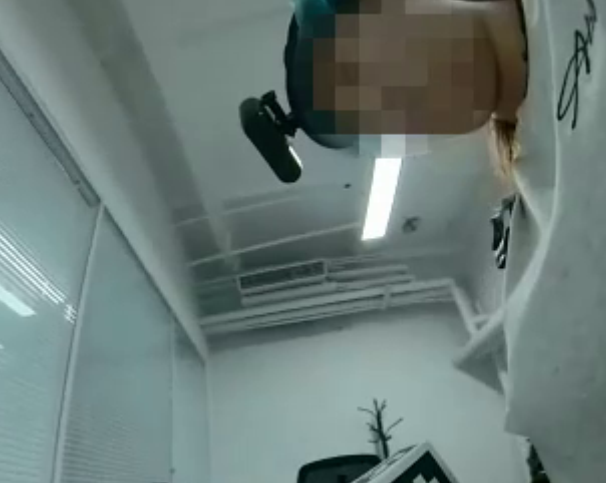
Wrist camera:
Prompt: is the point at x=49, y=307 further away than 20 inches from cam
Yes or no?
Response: yes

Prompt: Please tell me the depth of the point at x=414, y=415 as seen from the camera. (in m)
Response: 2.856 metres

